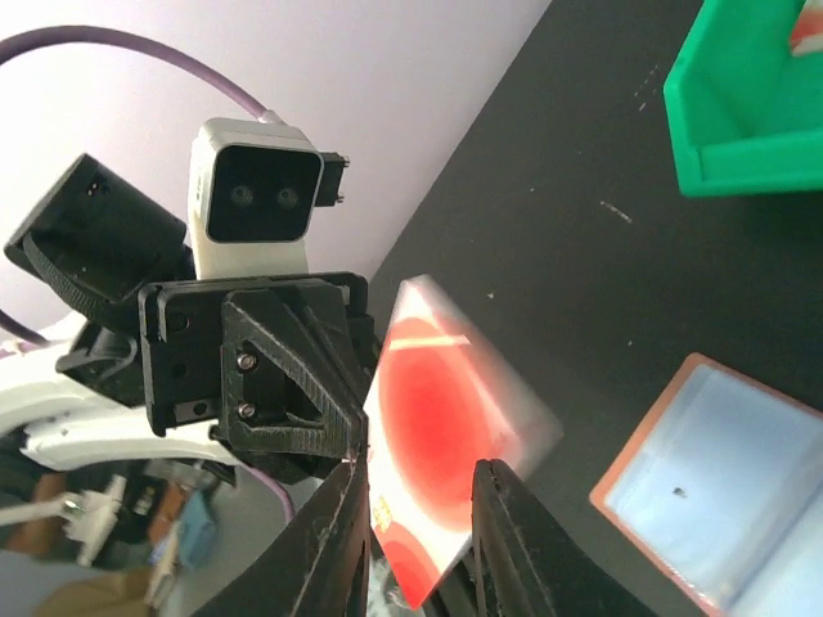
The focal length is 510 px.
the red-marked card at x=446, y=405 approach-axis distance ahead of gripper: 0.032 metres
